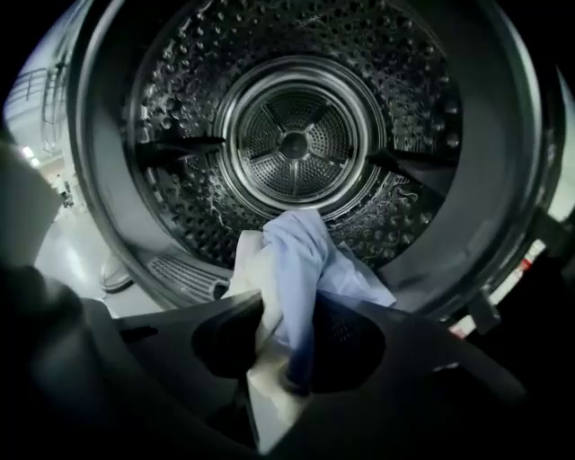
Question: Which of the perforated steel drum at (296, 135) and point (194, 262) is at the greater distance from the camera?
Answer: In this photo, of the perforated steel drum at (296, 135) and point (194, 262), the more distant one is the perforated steel drum at (296, 135).

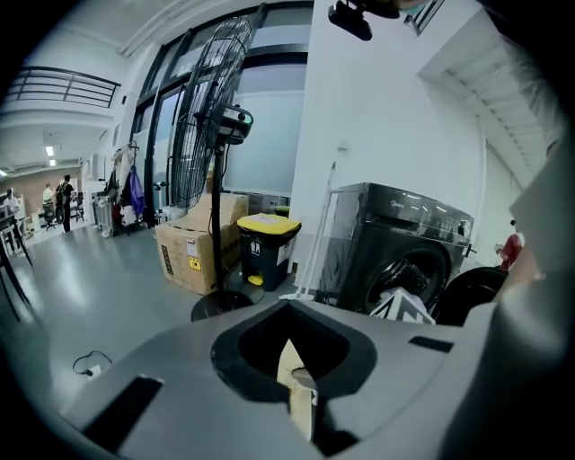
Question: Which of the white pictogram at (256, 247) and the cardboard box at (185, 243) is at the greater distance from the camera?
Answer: In this photo, of the white pictogram at (256, 247) and the cardboard box at (185, 243), the more distant one is the white pictogram.

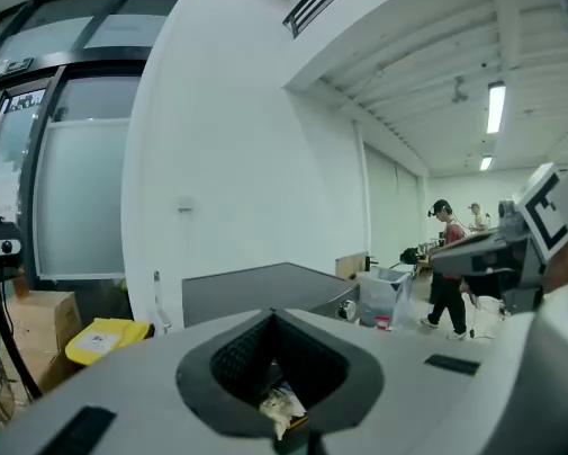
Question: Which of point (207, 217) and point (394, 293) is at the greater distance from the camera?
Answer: In this photo, of point (207, 217) and point (394, 293), the more distant one is point (394, 293).

